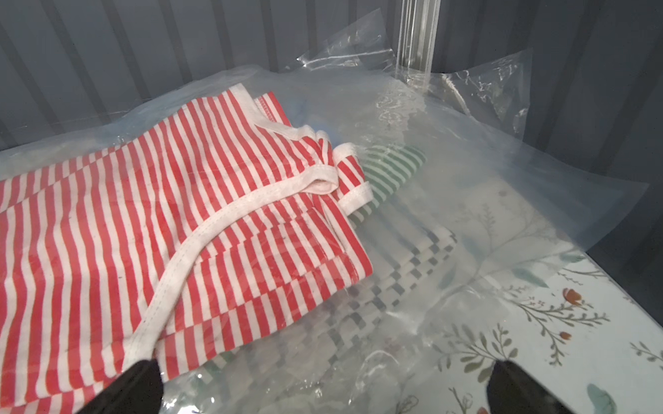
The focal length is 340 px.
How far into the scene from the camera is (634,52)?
0.237m

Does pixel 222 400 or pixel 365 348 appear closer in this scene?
pixel 222 400

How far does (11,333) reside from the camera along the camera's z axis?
0.599 feet

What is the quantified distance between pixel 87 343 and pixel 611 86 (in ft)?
1.267

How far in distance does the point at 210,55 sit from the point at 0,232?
0.869 ft

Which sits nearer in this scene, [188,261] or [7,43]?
[188,261]

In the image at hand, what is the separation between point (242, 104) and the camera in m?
0.298

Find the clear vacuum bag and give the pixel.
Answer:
(486, 185)

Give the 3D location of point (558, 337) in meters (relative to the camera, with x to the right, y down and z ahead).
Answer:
(0.145, 0.077, 0.220)

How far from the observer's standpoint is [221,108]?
0.294m

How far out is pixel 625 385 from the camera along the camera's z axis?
200 millimetres

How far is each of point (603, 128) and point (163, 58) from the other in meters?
0.445

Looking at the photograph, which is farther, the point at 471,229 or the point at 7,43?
the point at 7,43

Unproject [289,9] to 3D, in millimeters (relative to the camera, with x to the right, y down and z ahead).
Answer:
(-49, -216, 383)

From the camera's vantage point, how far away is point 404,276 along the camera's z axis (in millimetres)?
248

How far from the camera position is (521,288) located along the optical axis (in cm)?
24.5

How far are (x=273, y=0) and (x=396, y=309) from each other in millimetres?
336

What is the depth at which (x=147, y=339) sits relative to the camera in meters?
0.178
